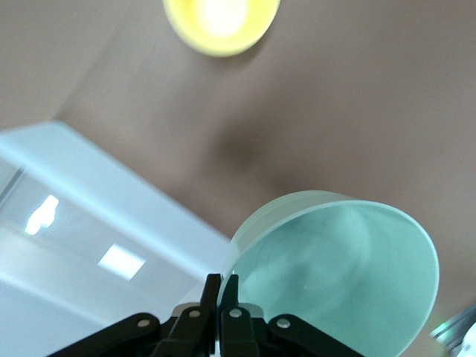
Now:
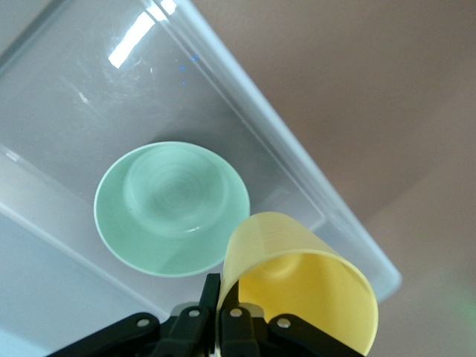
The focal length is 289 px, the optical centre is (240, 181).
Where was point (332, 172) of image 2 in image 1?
hidden
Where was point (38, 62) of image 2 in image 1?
[22, 195]
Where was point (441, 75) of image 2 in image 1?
[329, 158]
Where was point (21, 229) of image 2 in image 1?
[30, 298]
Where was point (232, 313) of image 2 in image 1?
on the gripper
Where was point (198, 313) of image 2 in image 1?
on the gripper
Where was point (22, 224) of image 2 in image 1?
[31, 294]
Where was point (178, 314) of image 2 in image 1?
on the gripper
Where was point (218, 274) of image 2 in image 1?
on the gripper
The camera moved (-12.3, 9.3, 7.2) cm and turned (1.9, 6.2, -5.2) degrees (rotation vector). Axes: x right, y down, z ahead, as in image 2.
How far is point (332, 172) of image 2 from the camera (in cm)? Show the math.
In image 1: hidden, so can't triangulate
Depth by eye ≈ 29.5 cm
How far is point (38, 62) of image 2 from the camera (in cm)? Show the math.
In image 1: (22, 195)
Lens distortion: small
Without the rotation = (22, 195) rotated by (-1.9, -6.2, 5.2) degrees = (-33, 183)
Disparity in y = 183 − 62 = 121 px
Pixels from centre = 183 − 181 = 2 px
Depth = (focal length × move down − pixels from centre × move ahead) ÷ disparity = (289 × 9.3 − 2 × 7.2) ÷ 121 = (2687.7 − 14.4) ÷ 121 = 2673.3 ÷ 121 = 22.1 cm
